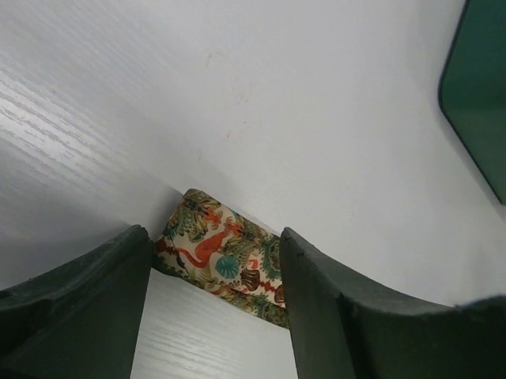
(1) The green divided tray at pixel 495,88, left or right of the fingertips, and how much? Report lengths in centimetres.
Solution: Estimate: 22.7cm to the right.
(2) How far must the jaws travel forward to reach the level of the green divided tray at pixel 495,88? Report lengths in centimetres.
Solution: About 16.6cm along the axis.
